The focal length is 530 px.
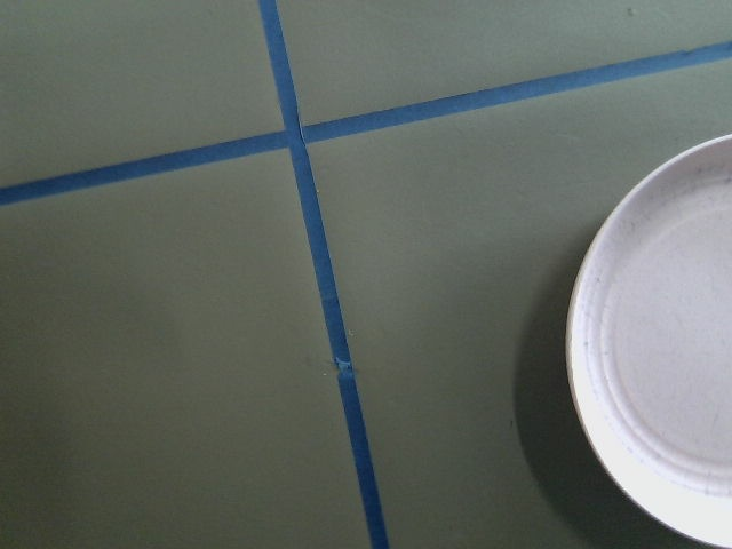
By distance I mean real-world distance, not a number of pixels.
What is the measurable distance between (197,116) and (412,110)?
0.405ft

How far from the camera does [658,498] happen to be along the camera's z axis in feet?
0.96

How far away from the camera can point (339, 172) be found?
30.8 centimetres

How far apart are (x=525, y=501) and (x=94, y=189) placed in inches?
12.20

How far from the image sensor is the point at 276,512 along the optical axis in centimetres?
31.0

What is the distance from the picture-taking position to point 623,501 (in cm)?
32.0

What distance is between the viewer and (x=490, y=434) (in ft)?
1.03

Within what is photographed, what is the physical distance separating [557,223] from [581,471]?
14.9 centimetres

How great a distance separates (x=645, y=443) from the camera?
30.6 cm

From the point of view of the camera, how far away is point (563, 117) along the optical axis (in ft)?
1.02

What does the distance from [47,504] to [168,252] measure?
162mm

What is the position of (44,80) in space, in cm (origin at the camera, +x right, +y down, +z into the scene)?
(-18.3, -11.2, 30.1)

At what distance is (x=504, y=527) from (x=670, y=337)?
14.9 centimetres

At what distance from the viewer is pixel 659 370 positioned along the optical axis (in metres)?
0.31

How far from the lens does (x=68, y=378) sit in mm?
305

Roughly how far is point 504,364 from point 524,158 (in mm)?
122

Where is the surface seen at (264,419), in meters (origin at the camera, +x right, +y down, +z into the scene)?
(-0.059, 0.082, 0.309)

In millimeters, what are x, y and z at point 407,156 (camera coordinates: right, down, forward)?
(24, -71, 309)
